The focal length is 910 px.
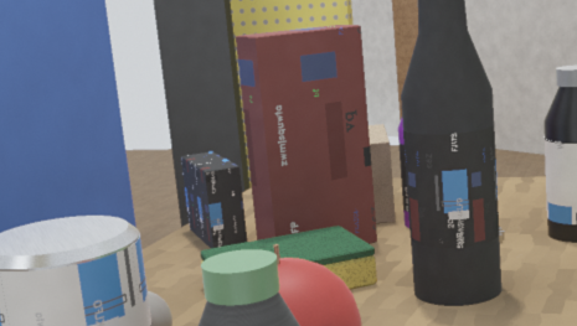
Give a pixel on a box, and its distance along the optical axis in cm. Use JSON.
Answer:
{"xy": [308, 130], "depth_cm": 70.9}

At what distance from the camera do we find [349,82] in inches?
28.29

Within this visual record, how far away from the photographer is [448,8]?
566 millimetres

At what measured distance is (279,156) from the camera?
70.1 centimetres

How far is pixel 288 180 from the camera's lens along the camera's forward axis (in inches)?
27.85

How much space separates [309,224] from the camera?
72.1 centimetres

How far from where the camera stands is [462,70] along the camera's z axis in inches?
22.27
